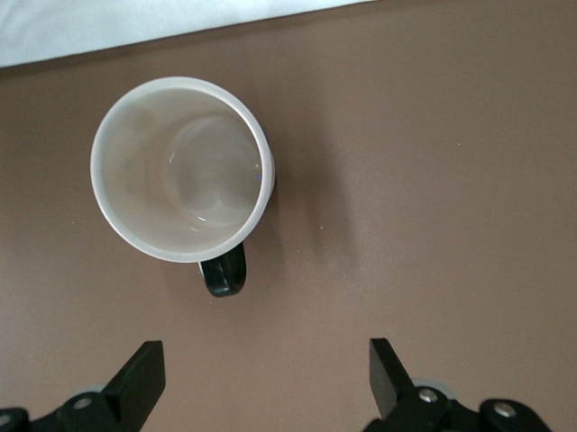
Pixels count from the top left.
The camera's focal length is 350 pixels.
(1) Picture a shutter sliding down over the image from the top. Which gets covered first: the black handle or the mug?
Solution: the mug
(2) Is the mug inside a full-height crop that spans from the image's right edge to the gripper?
Solution: no
(3) If this image loads line by line from the bottom up, which of the mug or the black handle appears on screen first?
Solution: the black handle
